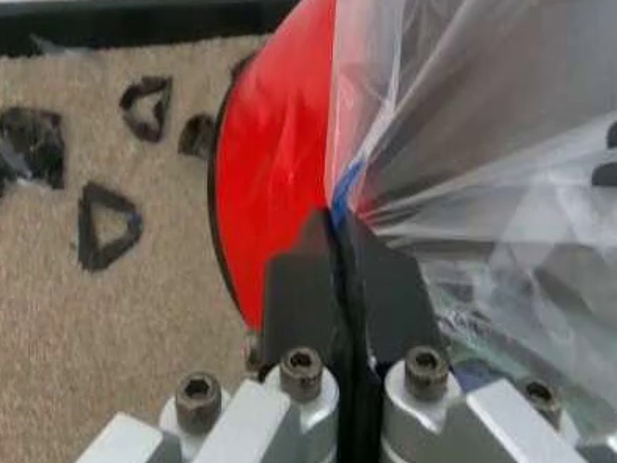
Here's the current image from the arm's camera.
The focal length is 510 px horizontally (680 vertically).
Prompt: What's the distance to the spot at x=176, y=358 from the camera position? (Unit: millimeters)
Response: Around 457 millimeters.

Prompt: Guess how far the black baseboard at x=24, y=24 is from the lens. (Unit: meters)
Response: I'd say 0.47 meters.

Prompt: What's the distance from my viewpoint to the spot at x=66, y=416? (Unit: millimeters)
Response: Maybe 406 millimeters.

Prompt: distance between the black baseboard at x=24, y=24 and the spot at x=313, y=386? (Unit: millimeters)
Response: Roughly 501 millimeters.

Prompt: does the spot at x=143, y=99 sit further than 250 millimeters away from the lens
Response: Yep

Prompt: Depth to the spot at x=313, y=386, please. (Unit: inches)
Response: Maybe 4 inches.

